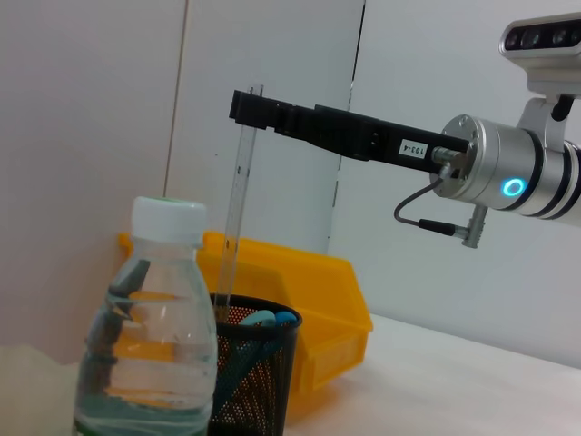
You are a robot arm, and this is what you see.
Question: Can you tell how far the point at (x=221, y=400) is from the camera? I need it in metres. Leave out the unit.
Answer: 0.331

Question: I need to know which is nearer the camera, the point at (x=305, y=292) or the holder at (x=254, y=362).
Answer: holder at (x=254, y=362)

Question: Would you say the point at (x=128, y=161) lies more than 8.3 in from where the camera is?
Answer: Yep.

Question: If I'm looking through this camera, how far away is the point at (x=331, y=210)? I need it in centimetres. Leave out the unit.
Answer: 91.8

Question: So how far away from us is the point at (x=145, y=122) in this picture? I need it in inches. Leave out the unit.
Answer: 21.0

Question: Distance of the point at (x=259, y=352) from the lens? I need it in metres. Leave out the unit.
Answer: 0.333

